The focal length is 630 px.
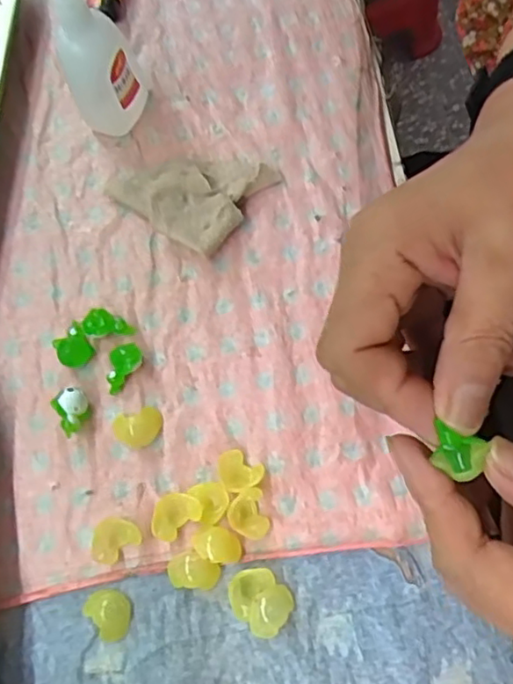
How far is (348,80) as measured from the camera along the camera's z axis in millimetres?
371

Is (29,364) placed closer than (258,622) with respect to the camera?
No

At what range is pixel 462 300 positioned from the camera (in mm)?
218

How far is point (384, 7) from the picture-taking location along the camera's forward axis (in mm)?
1015

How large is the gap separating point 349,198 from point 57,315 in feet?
0.561

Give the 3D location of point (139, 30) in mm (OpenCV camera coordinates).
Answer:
(-71, -190, 395)

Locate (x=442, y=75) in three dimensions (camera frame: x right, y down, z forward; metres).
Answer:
(0.345, -0.493, 1.162)

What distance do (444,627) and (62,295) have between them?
254 millimetres

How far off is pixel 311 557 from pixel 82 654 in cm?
11.3

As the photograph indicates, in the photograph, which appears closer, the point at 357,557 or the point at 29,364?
the point at 357,557

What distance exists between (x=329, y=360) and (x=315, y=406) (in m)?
0.091

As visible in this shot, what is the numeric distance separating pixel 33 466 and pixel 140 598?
0.084 metres

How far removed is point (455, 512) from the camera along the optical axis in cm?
22.2

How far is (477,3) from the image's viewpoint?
31.0 centimetres

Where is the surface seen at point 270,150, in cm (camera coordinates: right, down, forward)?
(0.8, -10.9, 36.1)

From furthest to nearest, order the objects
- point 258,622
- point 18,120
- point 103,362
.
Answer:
point 18,120 > point 103,362 > point 258,622

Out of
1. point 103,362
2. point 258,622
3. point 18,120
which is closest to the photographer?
point 258,622

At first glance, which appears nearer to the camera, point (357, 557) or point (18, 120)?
point (357, 557)

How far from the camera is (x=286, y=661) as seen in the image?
0.273m

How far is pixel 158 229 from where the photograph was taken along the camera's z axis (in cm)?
34.3

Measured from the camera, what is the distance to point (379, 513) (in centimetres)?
29.1

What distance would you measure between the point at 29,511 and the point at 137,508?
0.173ft

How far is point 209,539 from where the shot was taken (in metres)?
0.284
